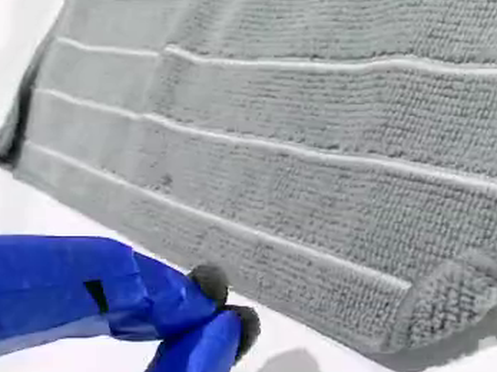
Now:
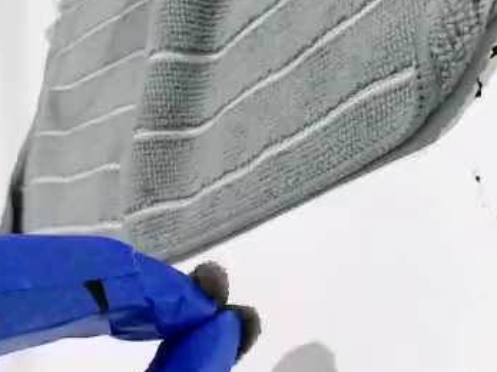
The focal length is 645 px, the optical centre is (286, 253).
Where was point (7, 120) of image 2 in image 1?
[23, 28]
